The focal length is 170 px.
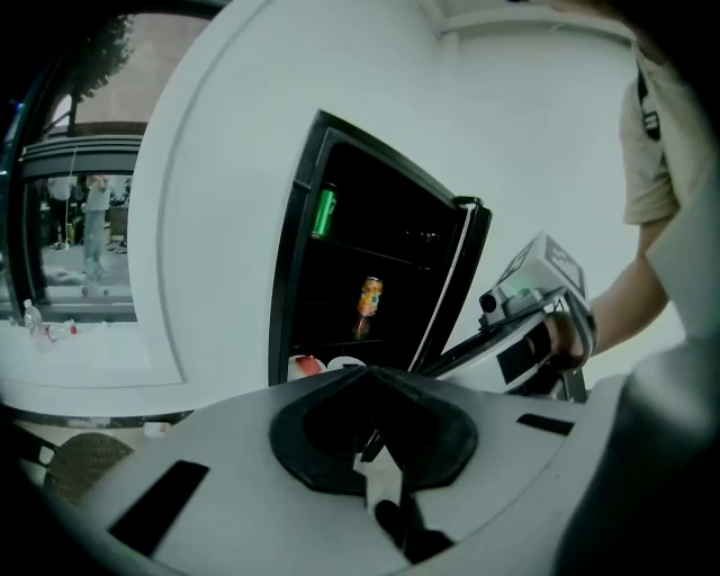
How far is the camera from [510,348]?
8.0 centimetres

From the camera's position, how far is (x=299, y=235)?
20.7cm

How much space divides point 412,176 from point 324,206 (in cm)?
18.0

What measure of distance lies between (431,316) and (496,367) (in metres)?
0.345

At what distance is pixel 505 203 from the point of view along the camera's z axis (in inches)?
21.17

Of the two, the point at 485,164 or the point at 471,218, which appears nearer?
the point at 471,218

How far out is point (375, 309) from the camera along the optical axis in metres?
0.516

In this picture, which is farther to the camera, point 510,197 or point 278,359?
point 510,197

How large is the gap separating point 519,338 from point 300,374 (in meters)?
0.528

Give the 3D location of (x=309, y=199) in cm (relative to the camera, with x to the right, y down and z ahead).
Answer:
(-6.8, -11.1, 19.7)

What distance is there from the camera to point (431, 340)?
412 millimetres

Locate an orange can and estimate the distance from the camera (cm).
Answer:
(368, 297), 49.7 cm

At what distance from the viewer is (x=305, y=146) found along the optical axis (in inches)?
6.65

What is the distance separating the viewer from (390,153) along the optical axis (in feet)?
0.729

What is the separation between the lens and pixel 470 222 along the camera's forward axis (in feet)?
1.100

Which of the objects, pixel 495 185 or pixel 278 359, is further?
pixel 495 185

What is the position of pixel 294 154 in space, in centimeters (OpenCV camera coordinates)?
(-9.1, -17.3, 18.1)

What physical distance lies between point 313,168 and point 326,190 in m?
0.141

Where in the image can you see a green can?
[325,212]
